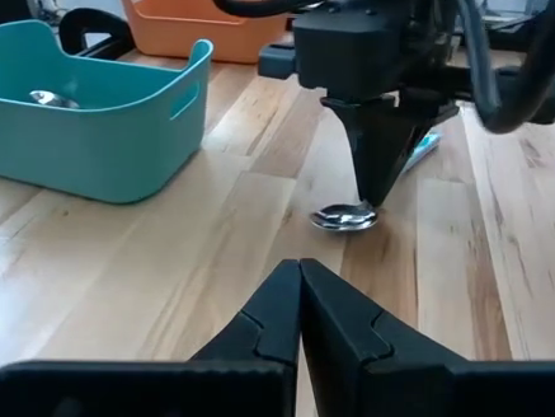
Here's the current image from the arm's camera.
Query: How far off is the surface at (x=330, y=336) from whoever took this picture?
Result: 75 millimetres
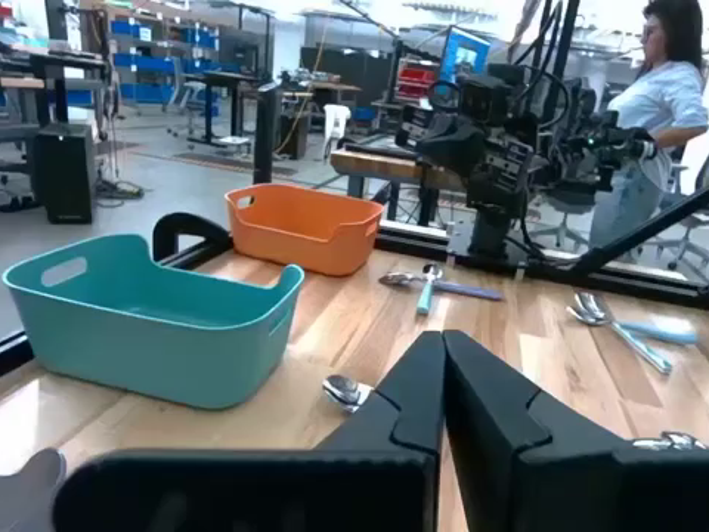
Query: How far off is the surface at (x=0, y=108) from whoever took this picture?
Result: 3795 millimetres
